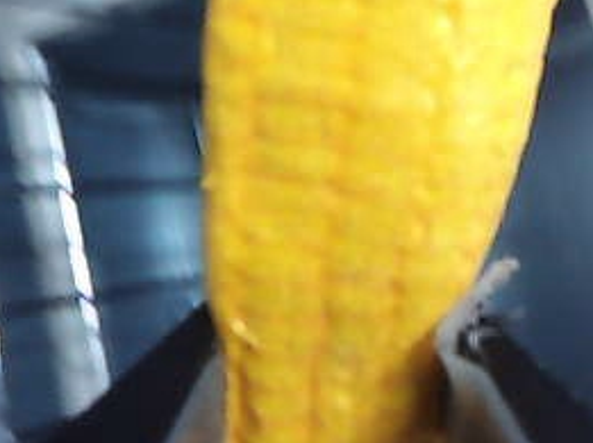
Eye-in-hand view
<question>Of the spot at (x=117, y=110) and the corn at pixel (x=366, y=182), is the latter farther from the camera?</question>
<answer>no</answer>
